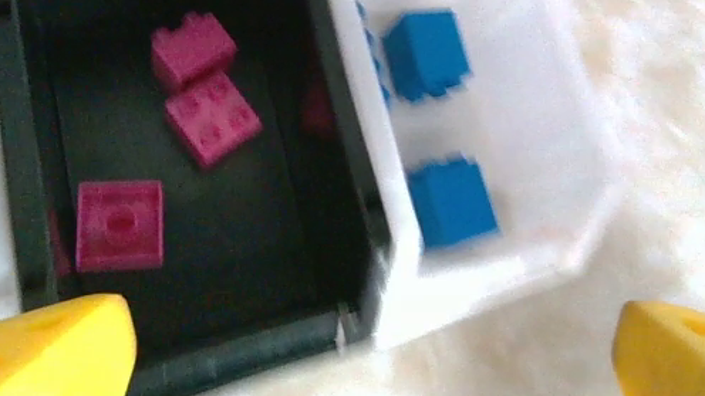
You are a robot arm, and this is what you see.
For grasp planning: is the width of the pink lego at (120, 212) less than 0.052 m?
yes
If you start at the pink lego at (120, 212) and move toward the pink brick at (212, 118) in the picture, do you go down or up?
up
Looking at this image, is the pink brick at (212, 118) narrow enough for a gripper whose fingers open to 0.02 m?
no
